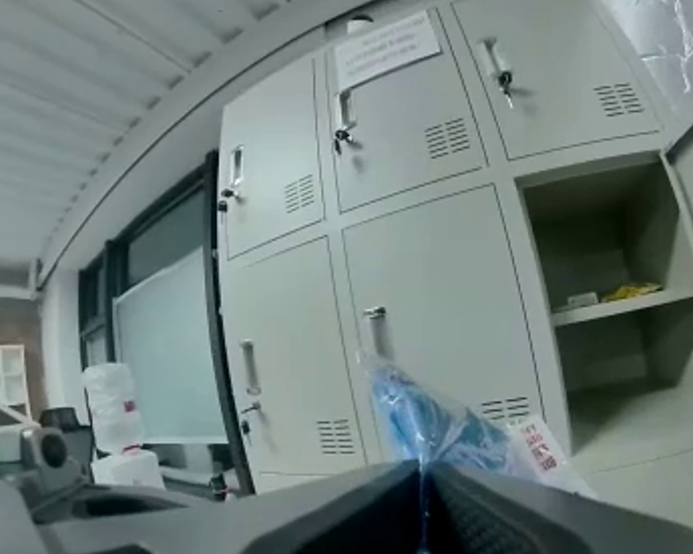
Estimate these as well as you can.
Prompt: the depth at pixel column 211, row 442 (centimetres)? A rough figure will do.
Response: Around 185cm

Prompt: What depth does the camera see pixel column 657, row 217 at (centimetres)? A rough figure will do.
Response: Around 39cm

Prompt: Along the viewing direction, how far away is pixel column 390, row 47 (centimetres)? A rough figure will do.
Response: Around 56cm

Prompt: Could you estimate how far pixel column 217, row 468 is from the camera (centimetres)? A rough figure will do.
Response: Around 182cm

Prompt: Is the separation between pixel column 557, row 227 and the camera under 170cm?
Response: Yes

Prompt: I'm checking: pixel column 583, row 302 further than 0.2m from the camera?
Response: Yes

